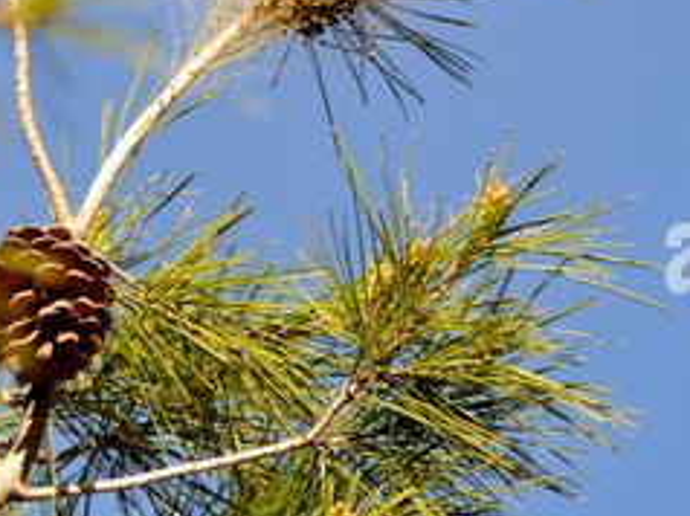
Estimate how far from the lens the pine cone at 42,302 is. Use millimeters. Leave out the unit.
Answer:
964
